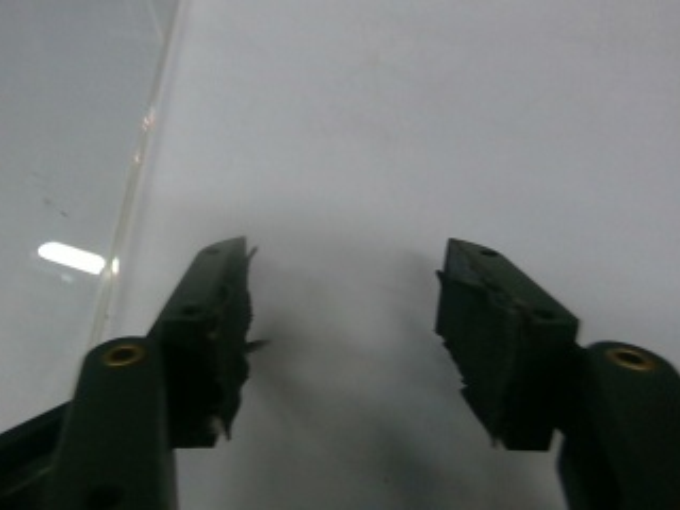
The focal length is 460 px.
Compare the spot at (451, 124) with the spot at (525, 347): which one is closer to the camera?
the spot at (525, 347)
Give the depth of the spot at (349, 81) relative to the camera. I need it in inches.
6.7 in
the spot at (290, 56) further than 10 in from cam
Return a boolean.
false
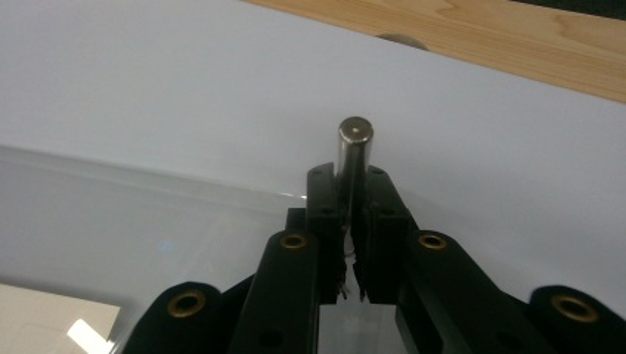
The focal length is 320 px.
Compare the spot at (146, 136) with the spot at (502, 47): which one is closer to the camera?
the spot at (146, 136)
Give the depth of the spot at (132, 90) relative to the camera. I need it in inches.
7.3 in
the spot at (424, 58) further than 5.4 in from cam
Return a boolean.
true
